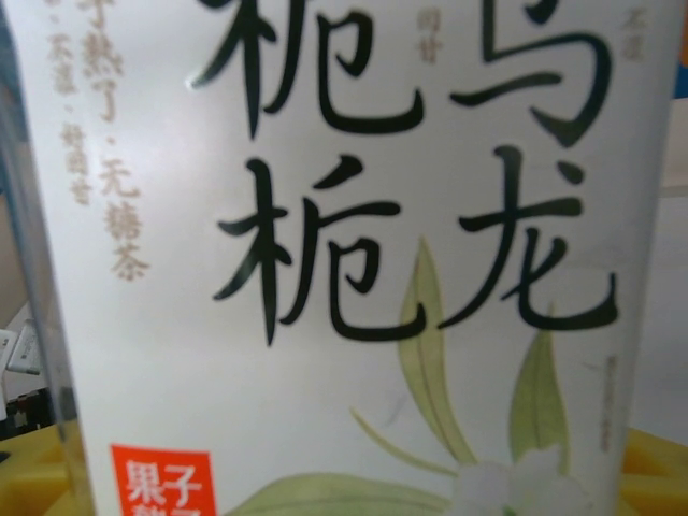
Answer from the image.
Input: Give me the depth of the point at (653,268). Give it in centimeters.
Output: about 51.2 cm
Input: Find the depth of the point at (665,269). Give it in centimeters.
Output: about 50.6 cm
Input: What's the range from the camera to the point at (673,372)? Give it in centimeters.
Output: about 42.8 cm
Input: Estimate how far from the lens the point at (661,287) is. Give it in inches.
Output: about 19.4 in
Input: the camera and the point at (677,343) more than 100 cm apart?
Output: no
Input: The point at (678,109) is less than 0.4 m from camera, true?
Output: no
